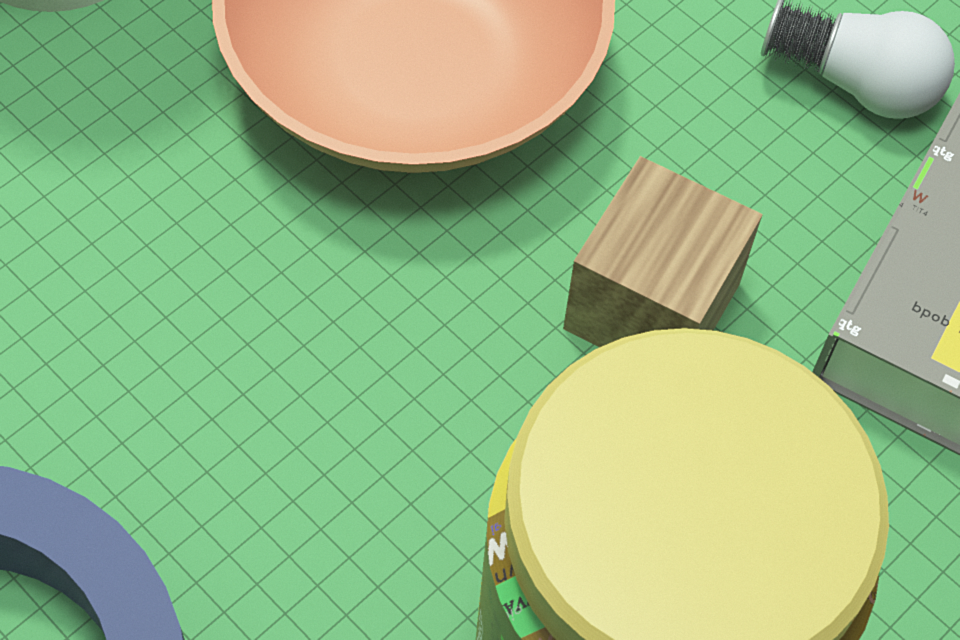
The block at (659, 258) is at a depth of 396 millimeters.
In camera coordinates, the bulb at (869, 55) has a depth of 439 millimeters.
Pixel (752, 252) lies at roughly 435 millimeters from the camera.
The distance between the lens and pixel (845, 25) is 443 millimeters.
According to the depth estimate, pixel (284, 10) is 454 millimeters from the camera.
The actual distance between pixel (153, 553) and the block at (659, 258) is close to 132 millimeters.
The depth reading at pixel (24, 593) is 385 millimeters.
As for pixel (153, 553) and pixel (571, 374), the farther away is pixel (153, 553).
